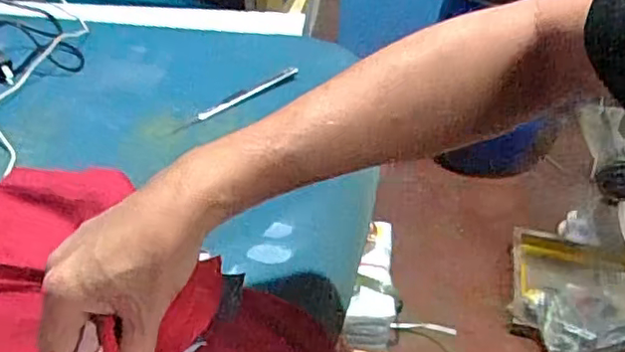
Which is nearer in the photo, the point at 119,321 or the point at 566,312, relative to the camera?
the point at 119,321

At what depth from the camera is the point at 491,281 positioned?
1.318m

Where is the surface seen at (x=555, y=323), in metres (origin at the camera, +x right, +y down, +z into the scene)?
(0.477, 0.290, 1.167)

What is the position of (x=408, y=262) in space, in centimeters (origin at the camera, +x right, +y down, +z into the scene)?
(21.6, 19.4, 133.8)

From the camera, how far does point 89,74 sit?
665 mm

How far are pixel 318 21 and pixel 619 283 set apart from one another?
1103 mm

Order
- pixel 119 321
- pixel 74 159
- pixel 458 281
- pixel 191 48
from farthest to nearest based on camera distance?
pixel 458 281, pixel 191 48, pixel 74 159, pixel 119 321

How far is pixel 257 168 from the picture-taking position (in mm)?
359

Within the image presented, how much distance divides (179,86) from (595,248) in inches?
43.39

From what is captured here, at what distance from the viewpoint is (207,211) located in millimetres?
352

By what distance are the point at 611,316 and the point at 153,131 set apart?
1.040 m

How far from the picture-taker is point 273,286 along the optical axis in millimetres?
458

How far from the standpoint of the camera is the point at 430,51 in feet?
1.240

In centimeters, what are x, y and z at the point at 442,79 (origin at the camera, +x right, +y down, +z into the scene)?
(8.2, -6.1, 37.3)

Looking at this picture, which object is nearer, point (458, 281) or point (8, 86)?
point (8, 86)

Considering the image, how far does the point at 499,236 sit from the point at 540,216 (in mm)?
118

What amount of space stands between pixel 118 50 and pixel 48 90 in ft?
0.338

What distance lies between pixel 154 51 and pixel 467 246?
35.66 inches

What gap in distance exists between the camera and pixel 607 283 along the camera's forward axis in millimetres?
1307

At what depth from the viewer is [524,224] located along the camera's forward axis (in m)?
1.394

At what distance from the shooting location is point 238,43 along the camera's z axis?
2.324ft

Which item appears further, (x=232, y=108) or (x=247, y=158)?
(x=232, y=108)

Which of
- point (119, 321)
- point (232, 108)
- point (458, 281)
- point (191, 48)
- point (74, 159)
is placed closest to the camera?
point (119, 321)
